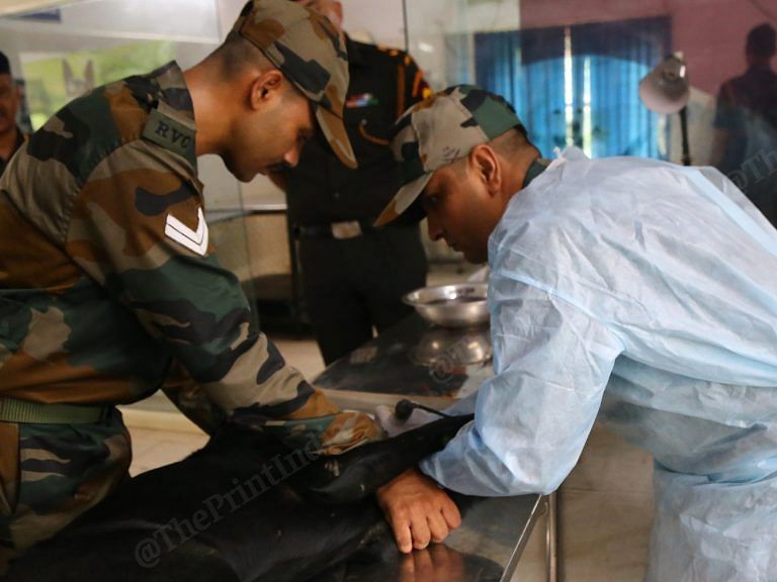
[request] Distance from camera to the spot at pixel (750, 354): does it exceed 3 m? Reply YES or NO.
[reply] NO
[request] Distance from camera to the metal bowl at (451, 304): does it exceed 6 m? Reply YES or NO.
[reply] NO
[request] Distance from camera to the camouflage trousers at (13, 479): does it exceed 2.7 m? Reply YES or NO.
[reply] NO
[request] Distance from camera to the camouflage cap at (442, 137): does it exceed 1 m? Reply YES or NO.
[reply] YES
[request] Distance from camera to the spot at pixel (464, 457): does it exceed 4 m? Reply YES or NO.
[reply] NO
[request] Distance from camera to the spot at pixel (31, 321): does it exceed 0.8 m? Reply YES or NO.
[reply] YES
[request] How far away does the spot at pixel (151, 146) sit from the point where this was shot? No need to be exact.
[reply] 1.6 m
